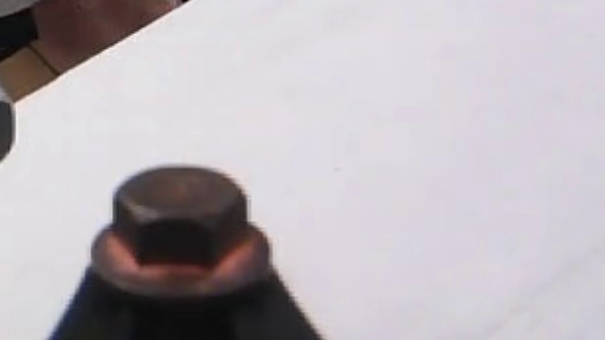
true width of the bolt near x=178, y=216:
15 mm.
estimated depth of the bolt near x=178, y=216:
104 mm.
